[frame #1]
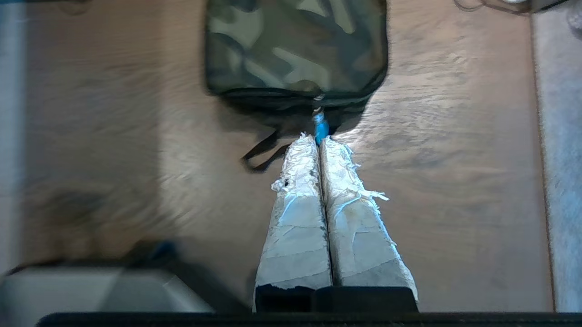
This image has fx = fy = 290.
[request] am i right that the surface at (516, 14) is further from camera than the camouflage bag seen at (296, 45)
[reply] yes
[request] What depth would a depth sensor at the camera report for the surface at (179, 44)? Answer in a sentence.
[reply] The image puts the surface at (179, 44) at a depth of 68.8 centimeters.
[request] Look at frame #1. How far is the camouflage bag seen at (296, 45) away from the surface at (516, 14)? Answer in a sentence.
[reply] The actual distance between the camouflage bag seen at (296, 45) and the surface at (516, 14) is close to 51.7 centimeters.
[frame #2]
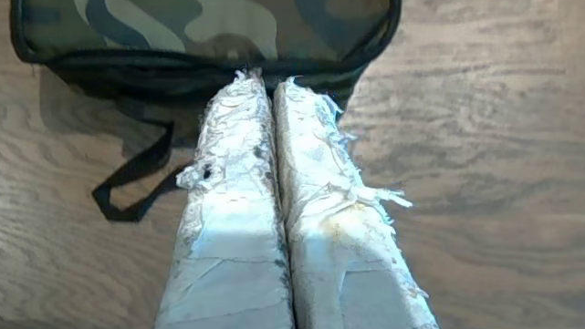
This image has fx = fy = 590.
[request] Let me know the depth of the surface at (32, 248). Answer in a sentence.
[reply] The surface at (32, 248) sits 60.3 centimeters from the camera.
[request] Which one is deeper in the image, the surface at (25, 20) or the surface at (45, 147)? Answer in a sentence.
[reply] For the surface at (45, 147) versus the surface at (25, 20), the deeper object is the surface at (45, 147).
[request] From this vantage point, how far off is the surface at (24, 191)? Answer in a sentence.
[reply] Measured from the camera, the surface at (24, 191) is 60.7 centimeters away.
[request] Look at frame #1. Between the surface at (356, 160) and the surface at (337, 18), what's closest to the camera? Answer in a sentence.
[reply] For the surface at (356, 160) versus the surface at (337, 18), closer to the camera is the surface at (337, 18).
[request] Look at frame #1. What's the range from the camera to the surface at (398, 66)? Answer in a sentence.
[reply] The camera depth at the surface at (398, 66) is 64.7 centimeters.
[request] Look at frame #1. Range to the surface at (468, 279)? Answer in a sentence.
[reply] The depth of the surface at (468, 279) is 61.4 centimeters.
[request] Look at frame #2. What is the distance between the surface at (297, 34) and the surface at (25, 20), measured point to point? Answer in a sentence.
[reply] A straight line from the surface at (297, 34) to the surface at (25, 20) would be 22.0 centimeters long.
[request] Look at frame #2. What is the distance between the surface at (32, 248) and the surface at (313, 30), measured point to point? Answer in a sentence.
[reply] Taking depth into account, the surface at (32, 248) and the surface at (313, 30) are 37.5 centimeters apart.
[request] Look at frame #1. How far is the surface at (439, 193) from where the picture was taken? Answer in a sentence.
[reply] From where the picture was taken, the surface at (439, 193) is about 62.7 centimeters away.
